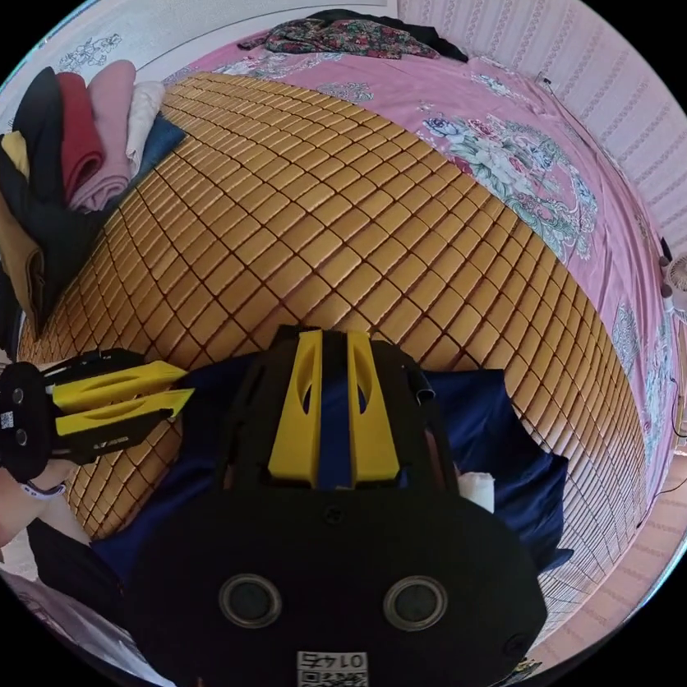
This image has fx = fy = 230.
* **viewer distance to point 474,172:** 0.221m
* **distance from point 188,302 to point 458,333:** 0.250m
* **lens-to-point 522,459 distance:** 0.163m
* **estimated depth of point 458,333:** 0.190m
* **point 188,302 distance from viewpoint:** 0.185m
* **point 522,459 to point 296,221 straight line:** 0.313m
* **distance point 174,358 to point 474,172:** 0.407m
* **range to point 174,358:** 0.178m
